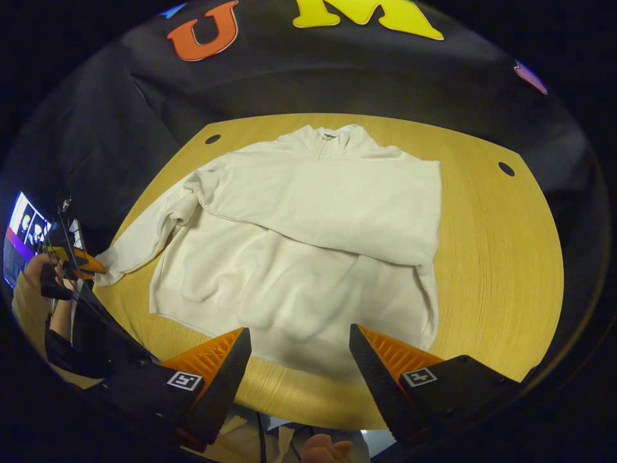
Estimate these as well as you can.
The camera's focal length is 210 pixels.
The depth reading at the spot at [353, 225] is 28.9 cm.
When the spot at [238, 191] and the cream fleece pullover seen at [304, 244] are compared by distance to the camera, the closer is the cream fleece pullover seen at [304, 244].
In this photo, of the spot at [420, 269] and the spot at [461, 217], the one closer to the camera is the spot at [420, 269].
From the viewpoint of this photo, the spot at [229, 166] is 43.2 cm away.
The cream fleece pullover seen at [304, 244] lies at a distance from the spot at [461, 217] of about 27.2 cm.
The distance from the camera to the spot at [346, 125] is 48.3 cm.
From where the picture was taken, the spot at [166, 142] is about 69.0 cm away.
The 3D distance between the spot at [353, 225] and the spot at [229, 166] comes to 32.6 cm.
